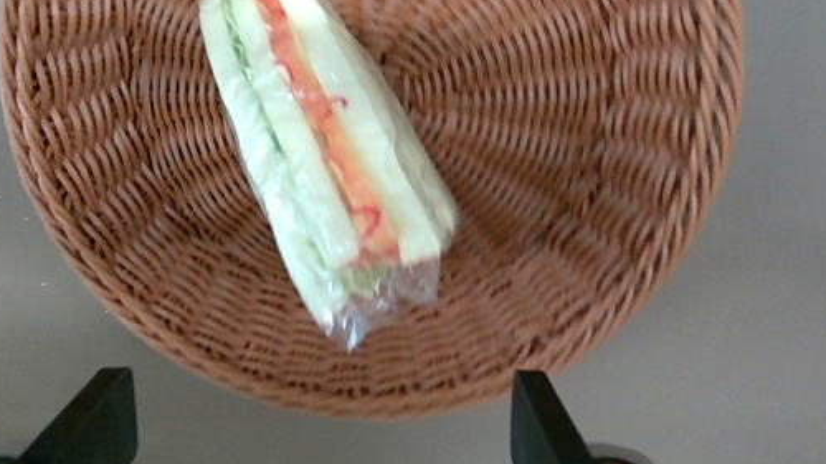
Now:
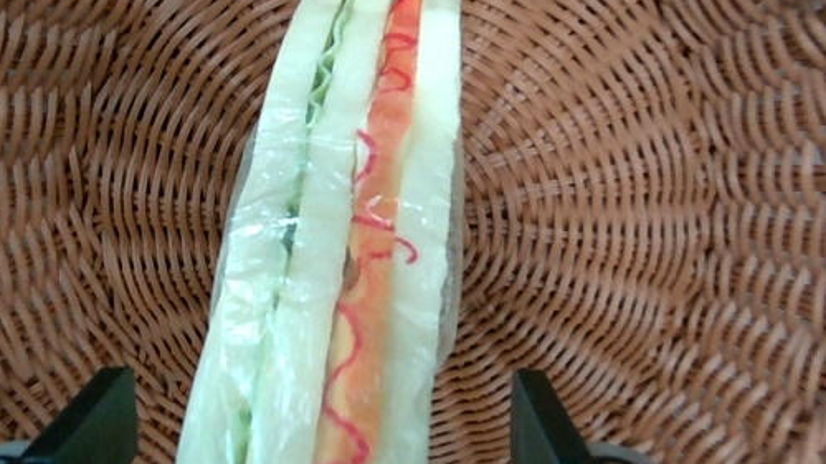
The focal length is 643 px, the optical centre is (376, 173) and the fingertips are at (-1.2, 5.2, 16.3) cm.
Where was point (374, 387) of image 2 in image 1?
[362, 181]
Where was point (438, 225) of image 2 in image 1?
[347, 76]
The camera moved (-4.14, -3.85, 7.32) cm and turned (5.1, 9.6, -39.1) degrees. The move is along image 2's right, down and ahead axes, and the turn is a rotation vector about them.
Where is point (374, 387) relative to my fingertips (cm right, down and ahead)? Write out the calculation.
Match in image 1: (362, 181)
Lens distortion: small
Corrected for the turn = (362, 181) rotated by (-5.1, -9.6, 39.1) degrees = (240, 188)
Shift in y = 188 - 387 = -199 px
Pixels from centre = 188 - 173 = 15 px
Depth = (focal length · move down - pixels from centre · move ahead) / shift = (643 · (-3.85) - 15 · 7.32) / (-199) = (-2475.55 - 109.8) / (-199) = -2585.35 / (-199) = 13.0 cm
Right of the camera = (x - centre x) · depth / focal length = (374 - 376) · 13.0 / 643 = 0.0 cm
Down from the camera = (y - centre y) · depth / focal length = (387 - 173) · 13.0 / 643 = 4.3 cm
From the fingertips = (right, down, depth) - fingertips = (0.0, 4.3, 13.0) - (-1.2, 5.2, 16.3) = (1.2, -0.9, -3.3) cm
Would the fingertips close on that exact spot? maybe
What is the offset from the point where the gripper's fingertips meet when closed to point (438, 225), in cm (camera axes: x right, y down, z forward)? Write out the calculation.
Match in image 1: (347, 76)
Lens distortion: small
Corrected for the turn = (347, 76) rotated by (-5.1, -9.6, 39.1) degrees = (296, 97)
Shift in x = 296 - 438 = -142 px
Pixels from centre = 296 - 376 = -80 px
Depth = (focal length · move right - pixels from centre · move ahead) / shift = (643 · (-4.14) - (-80) · 7.32) / (-142) = (-2662.02 - (-585.6)) / (-142) = -2076.42 / (-142) = 14.6 cm
Right of the camera = (x - centre x) · depth / focal length = (438 - 376) · 14.6 / 643 = 1.4 cm
Down from the camera = (y - centre y) · depth / focal length = (225 - 173) · 14.6 / 643 = 1.2 cm
From the fingertips = (right, down, depth) - fingertips = (1.4, 1.2, 14.6) - (-1.2, 5.2, 16.3) = (2.6, -4.0, -1.7) cm
Would the fingertips close on that exact spot? no
